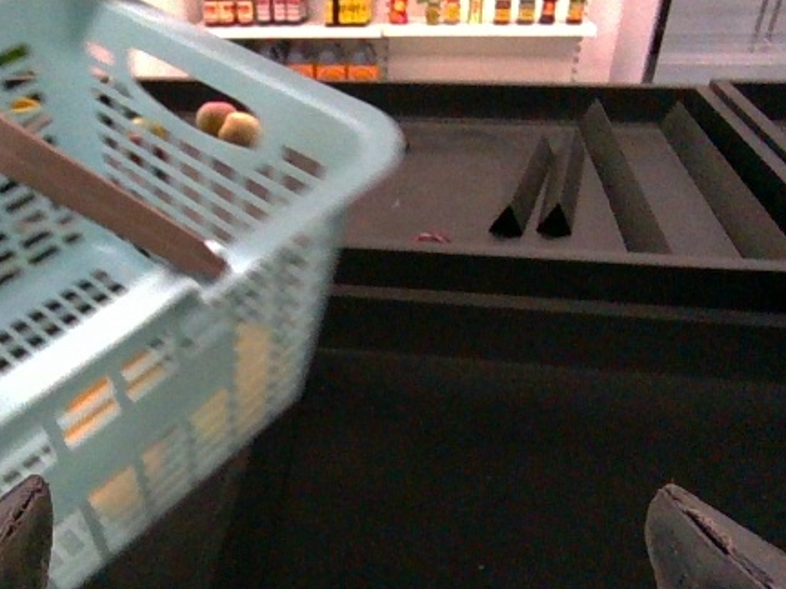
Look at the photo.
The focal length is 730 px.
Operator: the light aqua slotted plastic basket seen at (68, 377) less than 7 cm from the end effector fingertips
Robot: No.
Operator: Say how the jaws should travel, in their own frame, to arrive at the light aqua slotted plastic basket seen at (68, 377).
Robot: Left 8.2 cm, then down 6.0 cm, then forward 12.7 cm.
